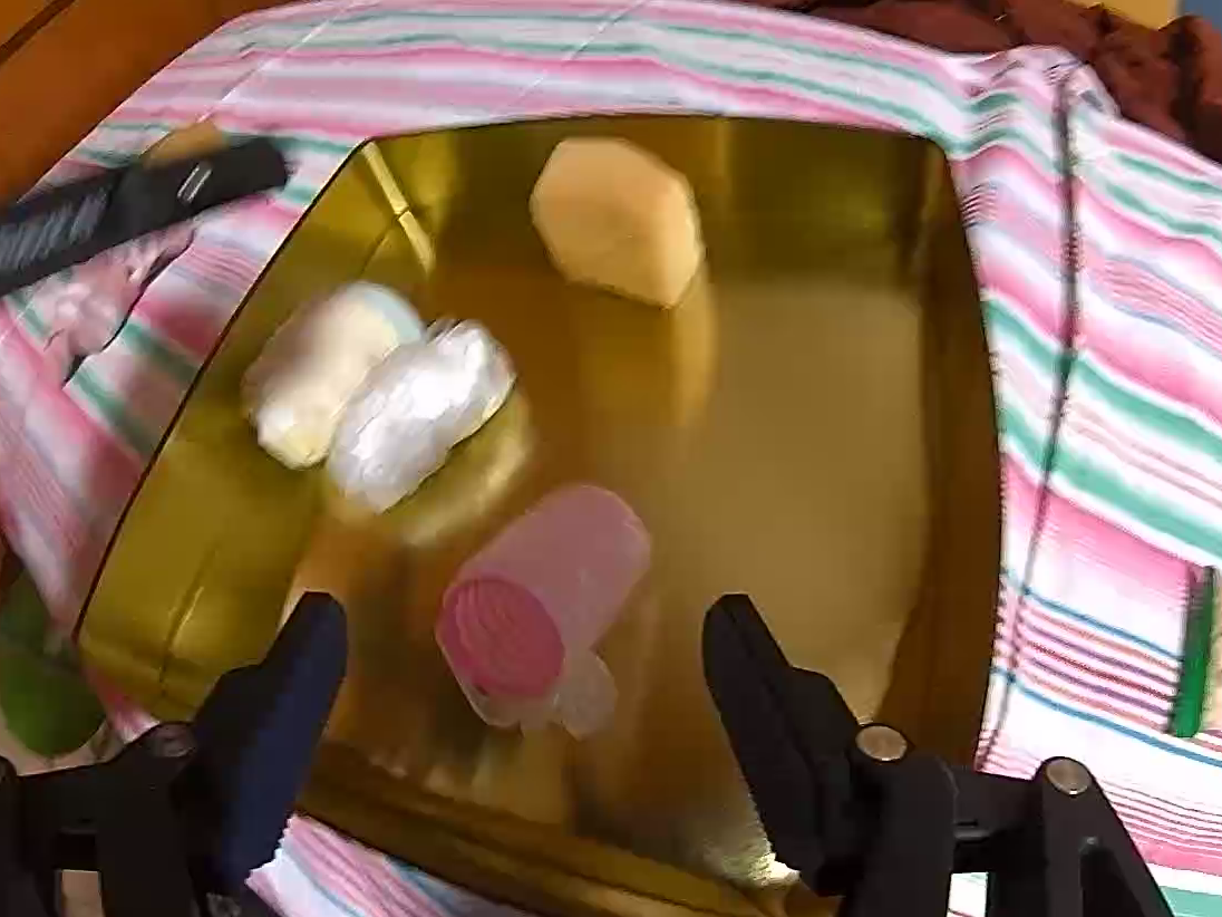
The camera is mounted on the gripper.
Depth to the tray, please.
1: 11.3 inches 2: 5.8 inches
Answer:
2
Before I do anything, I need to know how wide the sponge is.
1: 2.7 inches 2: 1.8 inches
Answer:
1
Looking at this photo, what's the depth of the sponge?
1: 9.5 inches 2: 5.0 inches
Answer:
1
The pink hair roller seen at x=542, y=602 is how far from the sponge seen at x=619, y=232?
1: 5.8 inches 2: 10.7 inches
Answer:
1
